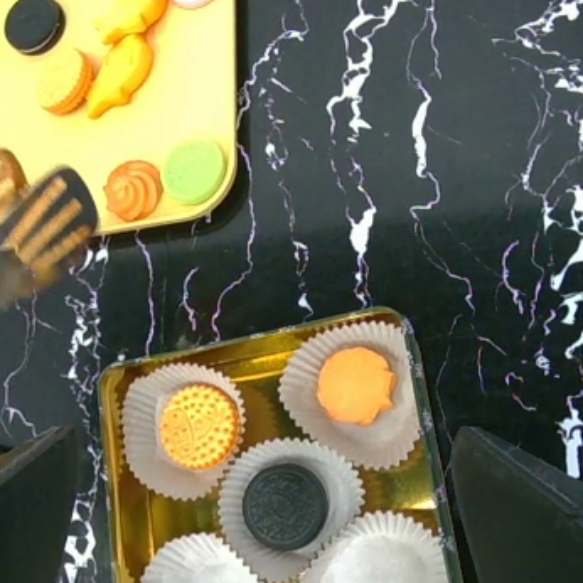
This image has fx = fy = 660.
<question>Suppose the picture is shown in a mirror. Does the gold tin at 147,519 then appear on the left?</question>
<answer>No.</answer>
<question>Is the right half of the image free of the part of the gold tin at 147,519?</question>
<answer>Yes.</answer>
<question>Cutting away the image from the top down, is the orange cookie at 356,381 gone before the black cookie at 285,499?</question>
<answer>Yes.</answer>
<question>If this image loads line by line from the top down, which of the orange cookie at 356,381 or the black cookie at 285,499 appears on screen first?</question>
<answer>The orange cookie.</answer>
